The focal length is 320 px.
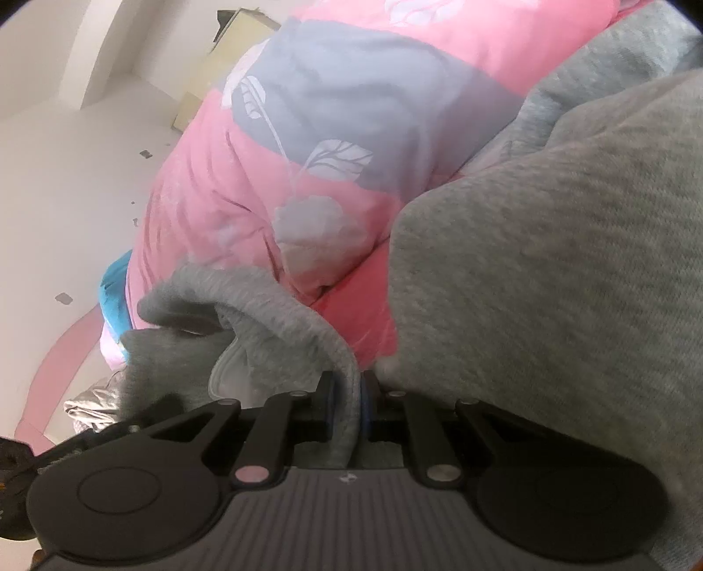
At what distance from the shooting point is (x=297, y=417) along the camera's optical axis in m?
0.084

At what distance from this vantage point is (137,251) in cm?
40.0

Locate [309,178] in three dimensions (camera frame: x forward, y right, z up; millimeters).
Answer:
(257, -32, 98)

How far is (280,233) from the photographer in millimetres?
304

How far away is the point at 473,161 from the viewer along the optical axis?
8.70 inches

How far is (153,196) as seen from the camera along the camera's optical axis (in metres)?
0.381

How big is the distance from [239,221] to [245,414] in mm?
300

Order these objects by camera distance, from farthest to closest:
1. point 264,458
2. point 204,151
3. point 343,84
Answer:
point 204,151 → point 343,84 → point 264,458

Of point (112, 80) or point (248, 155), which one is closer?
point (248, 155)

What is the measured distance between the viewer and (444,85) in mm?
177

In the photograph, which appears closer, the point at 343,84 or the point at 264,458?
the point at 264,458

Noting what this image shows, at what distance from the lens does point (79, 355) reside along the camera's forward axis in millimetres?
941

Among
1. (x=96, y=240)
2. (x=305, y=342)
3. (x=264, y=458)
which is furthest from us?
(x=96, y=240)

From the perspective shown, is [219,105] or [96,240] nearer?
[219,105]

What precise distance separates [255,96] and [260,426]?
0.273 m

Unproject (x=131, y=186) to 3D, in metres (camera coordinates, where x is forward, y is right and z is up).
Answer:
(1.554, -1.297, 0.665)

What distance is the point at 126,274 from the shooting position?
42.4cm

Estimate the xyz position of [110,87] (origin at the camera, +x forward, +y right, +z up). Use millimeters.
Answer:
(1744, -2005, 1769)

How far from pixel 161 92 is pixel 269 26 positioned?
1.289 metres

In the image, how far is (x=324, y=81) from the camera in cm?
20.2

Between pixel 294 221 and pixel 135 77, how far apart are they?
127.32 inches

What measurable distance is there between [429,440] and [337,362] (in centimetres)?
6.0

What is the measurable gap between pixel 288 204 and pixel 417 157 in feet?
0.403
